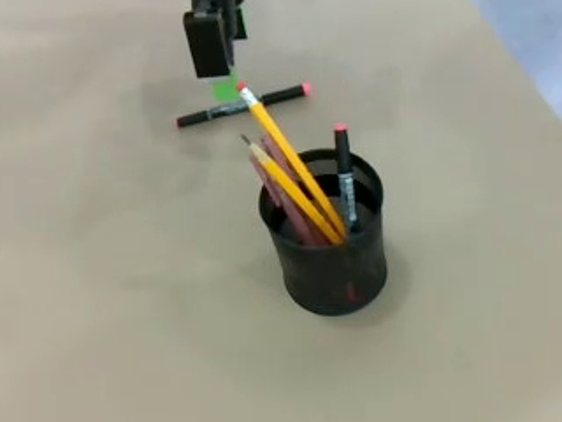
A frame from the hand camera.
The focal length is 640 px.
What's the depth of the surface at 44,25 in this frame, in centimetres? Roughly is fine. Format: JSON
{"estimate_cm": 78}
Compare the depth of the surface at 76,176 and the yellow pencil at 297,164. Which is farther? Format: JSON
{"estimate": "surface at 76,176"}
I'd like the distance from the camera to the surface at 554,39. Give it in centimetres. Roughly is fine. Format: JSON
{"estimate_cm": 198}
Which sits closer to the camera, the surface at 125,417 or the surface at 561,101, in this frame? Format: JSON
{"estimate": "surface at 125,417"}
Let me know the depth of the surface at 315,421. Give it in centimetres. Roughly is fine. Format: JSON
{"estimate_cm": 43}
Report the depth value at the surface at 436,312. Give it in centimetres. Roughly is fine. Format: JSON
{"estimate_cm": 46}
